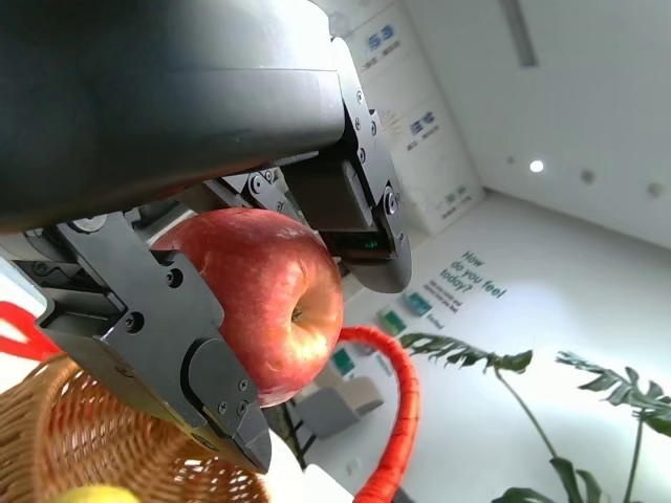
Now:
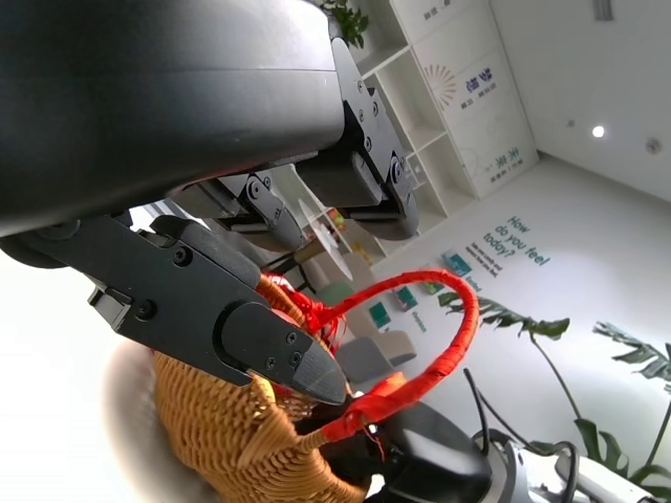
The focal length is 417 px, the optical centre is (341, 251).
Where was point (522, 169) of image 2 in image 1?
[471, 205]
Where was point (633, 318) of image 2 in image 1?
[591, 343]
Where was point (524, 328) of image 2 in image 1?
[489, 364]
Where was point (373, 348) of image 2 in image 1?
[338, 399]
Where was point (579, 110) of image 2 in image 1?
[517, 147]
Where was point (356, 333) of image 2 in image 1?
[320, 384]
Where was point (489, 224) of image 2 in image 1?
[444, 261]
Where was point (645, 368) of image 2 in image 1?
[610, 395]
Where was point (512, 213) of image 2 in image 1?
[465, 248]
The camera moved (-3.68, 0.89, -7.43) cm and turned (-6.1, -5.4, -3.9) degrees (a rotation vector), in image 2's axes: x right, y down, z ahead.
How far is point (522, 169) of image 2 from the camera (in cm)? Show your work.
Same point in image 1: (471, 205)
Lens distortion: small
Without the rotation = (471, 205) rotated by (6.1, 5.4, 3.9) degrees = (523, 168)
Parallax in x = 523 - 522 = 1 px, too small to triangulate
Estimated depth ≈ 406.5 cm
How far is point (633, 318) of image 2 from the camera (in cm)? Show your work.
Same point in image 1: (591, 343)
Lens distortion: small
Without the rotation = (591, 343) rotated by (6.1, 5.4, 3.9) degrees = (636, 320)
Parallax in x = 636 - 633 = 3 px, too small to triangulate
Estimated depth ≈ 261.4 cm
